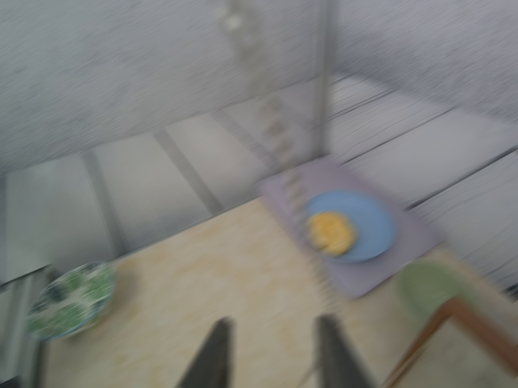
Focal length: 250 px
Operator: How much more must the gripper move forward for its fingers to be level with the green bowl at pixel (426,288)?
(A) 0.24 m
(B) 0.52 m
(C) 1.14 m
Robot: (A) 0.24 m
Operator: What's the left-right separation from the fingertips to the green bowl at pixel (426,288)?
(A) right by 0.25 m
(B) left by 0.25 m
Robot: (A) right by 0.25 m
